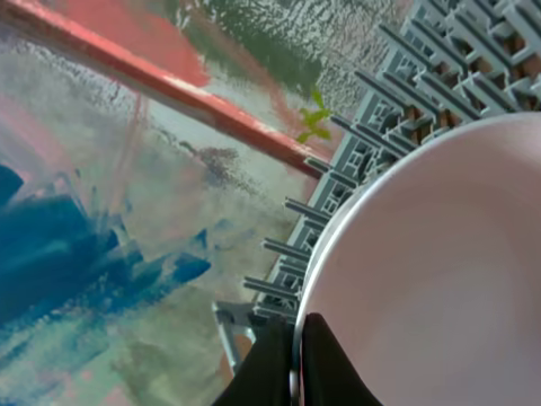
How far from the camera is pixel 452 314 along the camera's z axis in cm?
13.5

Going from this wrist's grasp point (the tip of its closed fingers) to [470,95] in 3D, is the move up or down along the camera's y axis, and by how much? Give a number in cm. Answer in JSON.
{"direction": "up", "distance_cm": 13.1}

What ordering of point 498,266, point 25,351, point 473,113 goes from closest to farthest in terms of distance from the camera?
1. point 498,266
2. point 473,113
3. point 25,351

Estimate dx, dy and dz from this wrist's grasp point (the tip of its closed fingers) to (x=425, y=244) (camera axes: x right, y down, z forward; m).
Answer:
(0.052, -0.019, 0.036)

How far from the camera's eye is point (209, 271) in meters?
0.573

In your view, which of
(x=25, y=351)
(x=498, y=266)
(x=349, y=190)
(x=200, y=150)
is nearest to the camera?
(x=498, y=266)

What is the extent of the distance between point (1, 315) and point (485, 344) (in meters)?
0.589

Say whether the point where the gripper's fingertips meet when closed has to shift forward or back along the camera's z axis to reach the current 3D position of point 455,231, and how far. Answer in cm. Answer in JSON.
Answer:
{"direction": "forward", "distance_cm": 3.4}

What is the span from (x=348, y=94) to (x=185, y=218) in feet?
0.964

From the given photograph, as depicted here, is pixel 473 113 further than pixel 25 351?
No

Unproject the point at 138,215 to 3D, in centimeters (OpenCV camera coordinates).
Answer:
(-18.0, 1.8, 50.9)

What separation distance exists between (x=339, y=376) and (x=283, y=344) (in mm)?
16

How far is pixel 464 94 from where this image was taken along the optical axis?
323 mm

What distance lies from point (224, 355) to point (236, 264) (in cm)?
18.4

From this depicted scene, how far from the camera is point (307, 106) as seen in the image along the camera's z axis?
514 mm

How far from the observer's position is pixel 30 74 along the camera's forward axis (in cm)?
41.4

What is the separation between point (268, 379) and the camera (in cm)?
6.1

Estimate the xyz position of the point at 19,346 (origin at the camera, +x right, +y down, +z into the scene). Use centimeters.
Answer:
(-35.4, 20.4, 53.3)

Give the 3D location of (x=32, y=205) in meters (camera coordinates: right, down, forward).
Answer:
(-0.294, 0.004, 0.466)

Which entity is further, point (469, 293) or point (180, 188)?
point (180, 188)

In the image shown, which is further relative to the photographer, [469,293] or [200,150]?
[200,150]

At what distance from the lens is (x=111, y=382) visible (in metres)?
0.601

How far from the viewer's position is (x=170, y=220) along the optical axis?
525 mm

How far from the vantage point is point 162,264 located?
21.54 inches

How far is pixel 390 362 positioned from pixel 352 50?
0.460 m

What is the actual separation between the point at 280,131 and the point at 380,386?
1.397ft

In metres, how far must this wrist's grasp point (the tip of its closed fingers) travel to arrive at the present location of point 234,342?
0.331
